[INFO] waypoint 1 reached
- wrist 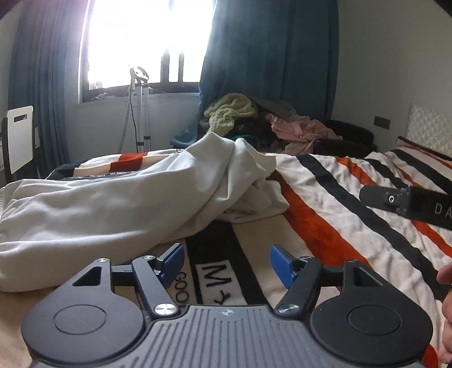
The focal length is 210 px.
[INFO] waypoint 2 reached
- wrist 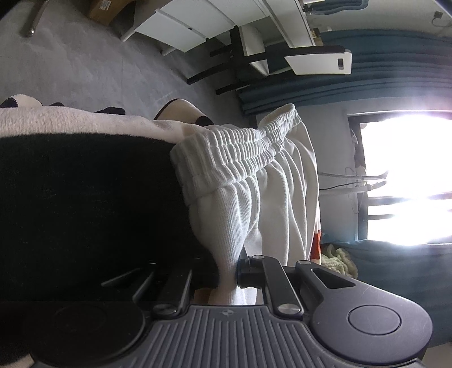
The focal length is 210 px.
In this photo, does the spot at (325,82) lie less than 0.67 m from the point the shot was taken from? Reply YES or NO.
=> NO
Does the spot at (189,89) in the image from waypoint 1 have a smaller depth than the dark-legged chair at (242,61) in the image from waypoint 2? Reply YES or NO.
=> NO
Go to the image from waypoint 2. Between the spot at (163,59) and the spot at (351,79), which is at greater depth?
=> the spot at (351,79)
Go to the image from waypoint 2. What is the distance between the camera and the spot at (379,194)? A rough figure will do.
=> about 1.6 m
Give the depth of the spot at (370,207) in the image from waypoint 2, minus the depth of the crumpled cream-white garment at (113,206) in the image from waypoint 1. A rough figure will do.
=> 1.3 m
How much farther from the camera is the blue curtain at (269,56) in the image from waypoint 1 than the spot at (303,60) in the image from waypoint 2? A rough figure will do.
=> 0.6 m
